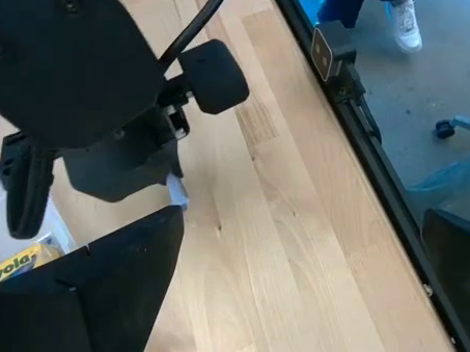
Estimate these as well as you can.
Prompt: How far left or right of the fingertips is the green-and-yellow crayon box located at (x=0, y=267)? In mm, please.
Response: 239 left

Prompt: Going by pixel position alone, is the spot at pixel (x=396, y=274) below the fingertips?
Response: yes

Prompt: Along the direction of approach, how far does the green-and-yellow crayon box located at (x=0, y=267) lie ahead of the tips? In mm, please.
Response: 137

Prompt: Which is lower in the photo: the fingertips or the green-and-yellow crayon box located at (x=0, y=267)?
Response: the green-and-yellow crayon box located at (x=0, y=267)

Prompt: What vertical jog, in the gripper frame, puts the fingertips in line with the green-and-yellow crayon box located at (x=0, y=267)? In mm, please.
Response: 118 down

